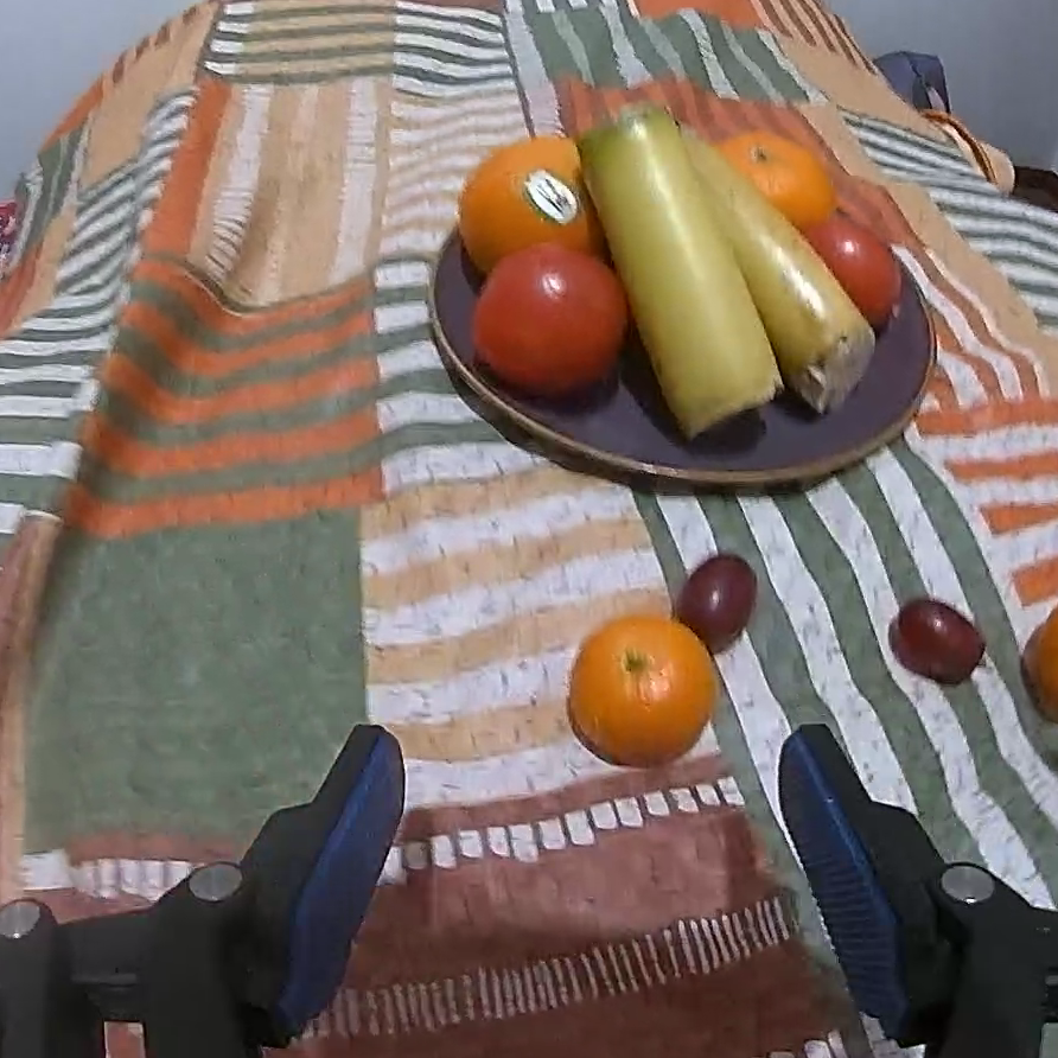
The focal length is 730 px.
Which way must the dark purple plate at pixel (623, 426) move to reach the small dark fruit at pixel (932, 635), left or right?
right
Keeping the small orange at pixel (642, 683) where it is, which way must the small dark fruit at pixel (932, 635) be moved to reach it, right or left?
left
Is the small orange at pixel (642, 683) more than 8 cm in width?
no
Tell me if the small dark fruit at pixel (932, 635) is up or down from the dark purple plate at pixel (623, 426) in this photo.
down
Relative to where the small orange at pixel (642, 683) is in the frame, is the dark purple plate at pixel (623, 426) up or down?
up
